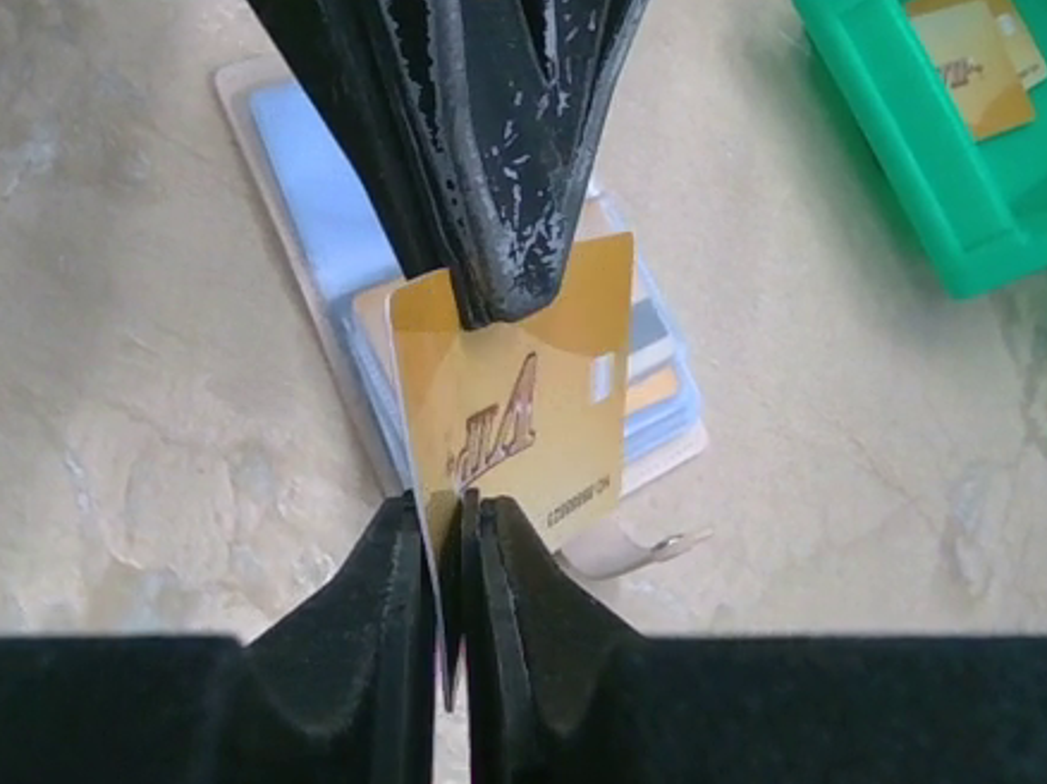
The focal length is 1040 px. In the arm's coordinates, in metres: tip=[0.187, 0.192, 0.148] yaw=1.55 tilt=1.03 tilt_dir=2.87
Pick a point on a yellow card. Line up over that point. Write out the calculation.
Yellow card: pixel (957, 29)
Going straight down, the gripper lands at: (246, 542)
Offset right in the image: about 0.271 m
Offset up in the image: about 0.196 m
Image right, in the arm's axes = (cos(yaw), sin(yaw)) = (cos(1.55), sin(1.55)) = (0.021, 1.000)
Image up, in the arm's axes = (-sin(yaw), cos(yaw)) = (-1.000, 0.021)
Move = offset right * image right + offset up * image up = 0.271 * (0.021, 1.000) + 0.196 * (-1.000, 0.021) = (-0.190, 0.275) m
Target = tip + move = (0.187, 0.192) + (-0.190, 0.275) = (-0.003, 0.467) m
Distance to move = sqrt((-0.190)^2 + 0.275^2) = 0.334 m
Lined up before the move (within 0.02 m)? 0.334 >= 0.02, so no
